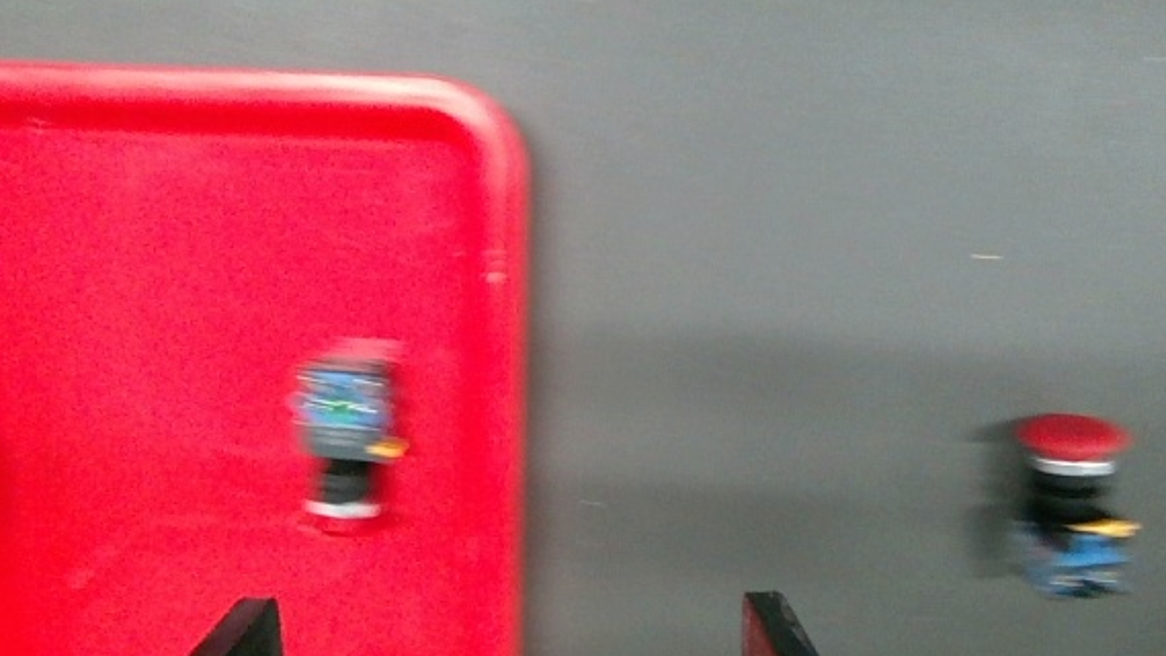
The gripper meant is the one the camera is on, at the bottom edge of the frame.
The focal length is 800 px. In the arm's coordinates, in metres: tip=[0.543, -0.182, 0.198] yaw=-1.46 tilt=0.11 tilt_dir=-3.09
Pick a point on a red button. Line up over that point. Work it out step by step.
Red button: pixel (1054, 435)
Spot straight below the gripper: (546, 393)
Error right in the picture ≈ 0.225 m
Error up in the picture ≈ -0.019 m
Picture right, in the arm's axes = (cos(yaw), sin(yaw)) = (cos(-1.46), sin(-1.46)) = (0.111, -0.994)
Picture up, in the arm's axes = (-sin(yaw), cos(yaw)) = (0.994, 0.111)
Move = error right × picture right + error up × picture up = 0.225 × (0.111, -0.994) + (-0.019) × (0.994, 0.111) = (0.006, -0.226) m
Goal = tip + move = (0.543, -0.182) + (0.006, -0.226) = (0.549, -0.408) m
Distance to move = √(0.006² + (-0.226)²) = 0.226 m
Lined up already (within 0.02 m)? 0.226 ≥ 0.02, so no
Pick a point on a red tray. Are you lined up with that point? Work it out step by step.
Red tray: pixel (138, 244)
Spot straight below the gripper: (546, 393)
Error right in the picture ≈ -0.179 m
Error up in the picture ≈ 0.070 m
Picture right, in the arm's axes = (cos(yaw), sin(yaw)) = (cos(-1.46), sin(-1.46)) = (0.111, -0.994)
Picture up, in the arm's axes = (-sin(yaw), cos(yaw)) = (0.994, 0.111)
Move = error right × picture right + error up × picture up = -0.179 × (0.111, -0.994) + 0.070 × (0.994, 0.111) = (0.050, 0.186) m
Goal = tip + move = (0.543, -0.182) + (0.050, 0.186) = (0.593, 0.004) m
Distance to move = √(0.050² + 0.186²) = 0.193 m
Lined up (within 0.02 m)? 0.193 ≥ 0.02, so no
